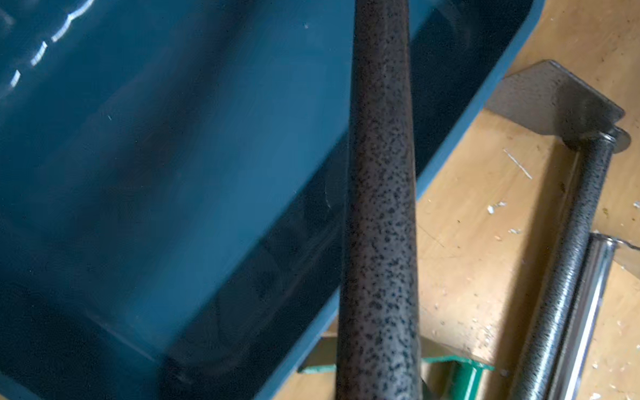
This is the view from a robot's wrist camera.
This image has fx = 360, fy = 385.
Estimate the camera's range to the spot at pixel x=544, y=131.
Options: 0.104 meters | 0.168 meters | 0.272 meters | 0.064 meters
0.272 meters
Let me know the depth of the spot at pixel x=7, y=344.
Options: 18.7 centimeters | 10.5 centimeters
18.7 centimeters
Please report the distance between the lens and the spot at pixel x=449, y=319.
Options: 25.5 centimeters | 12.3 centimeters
25.5 centimeters
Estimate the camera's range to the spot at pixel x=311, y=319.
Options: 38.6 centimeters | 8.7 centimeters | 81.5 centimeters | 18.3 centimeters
18.3 centimeters
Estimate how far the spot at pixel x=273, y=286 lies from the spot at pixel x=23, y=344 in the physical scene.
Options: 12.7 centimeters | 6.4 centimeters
12.7 centimeters
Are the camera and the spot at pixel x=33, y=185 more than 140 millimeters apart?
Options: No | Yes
Yes
